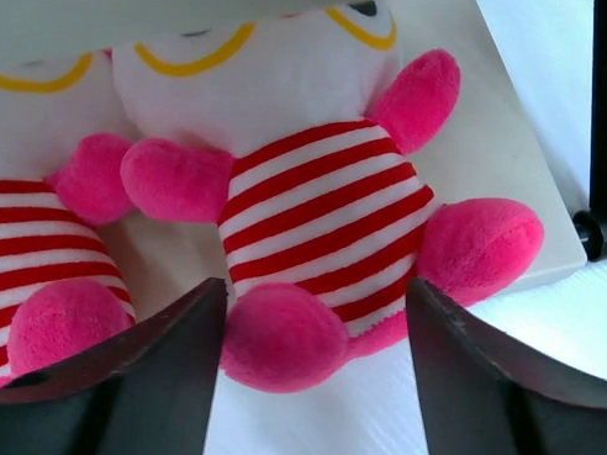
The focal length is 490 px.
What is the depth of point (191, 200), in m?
0.169
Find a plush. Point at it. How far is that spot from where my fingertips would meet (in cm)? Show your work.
Where the fingertips would meet: pixel (316, 287), depth ~ 14.9 cm
Plush: pixel (280, 125), depth ~ 17.2 cm
Ahead = object depth - fingertip depth = 17.2 - 14.9 = 2.3 cm
Right of the fingertips ~ -1.3 cm
Down from the fingertips ~ -5.5 cm
Distance = sqrt(ahead**2 + right**2 + down**2) = sqrt(2.3**2 + (-1.3)**2 + (-5.5)**2) = 6.1 cm
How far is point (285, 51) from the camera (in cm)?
16.9
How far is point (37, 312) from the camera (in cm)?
14.2
